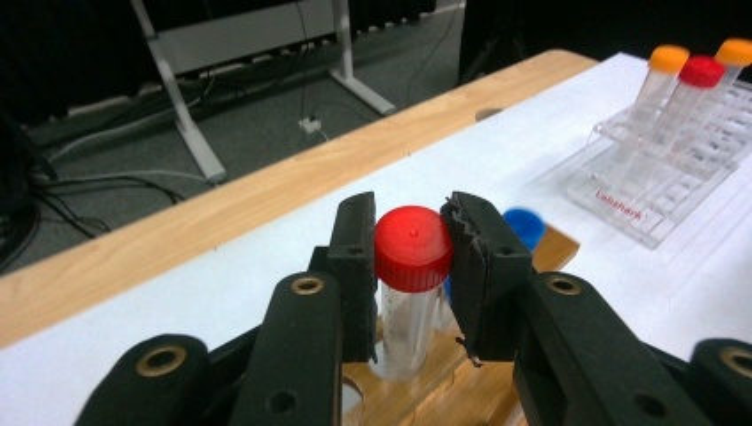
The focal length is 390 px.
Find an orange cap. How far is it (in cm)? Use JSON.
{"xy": [669, 57], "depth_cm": 25.8}
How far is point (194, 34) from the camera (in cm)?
140.7
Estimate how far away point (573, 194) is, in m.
0.33
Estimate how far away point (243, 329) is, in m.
0.25
